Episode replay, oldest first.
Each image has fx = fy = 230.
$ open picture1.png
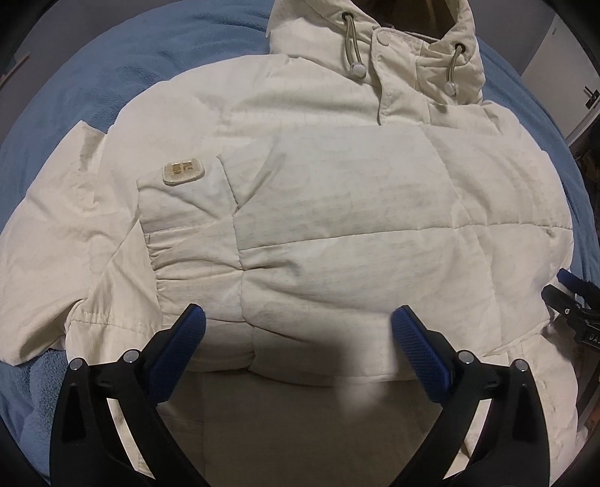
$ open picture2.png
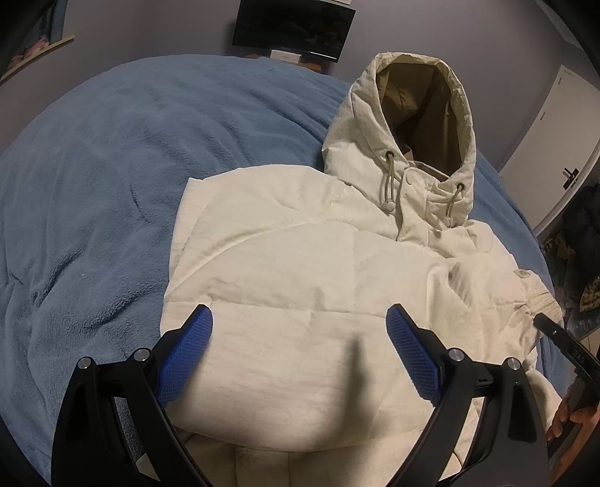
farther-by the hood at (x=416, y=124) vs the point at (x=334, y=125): 0.05 m
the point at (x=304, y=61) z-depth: 1.16 m
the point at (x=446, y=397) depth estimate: 0.05 m
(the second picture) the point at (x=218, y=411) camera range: 0.10 m
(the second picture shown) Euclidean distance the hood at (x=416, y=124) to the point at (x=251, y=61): 0.62 m
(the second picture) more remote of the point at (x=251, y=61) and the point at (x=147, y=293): the point at (x=251, y=61)
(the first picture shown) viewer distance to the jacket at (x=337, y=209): 0.11 m
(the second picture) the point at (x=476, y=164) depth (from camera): 0.53 m
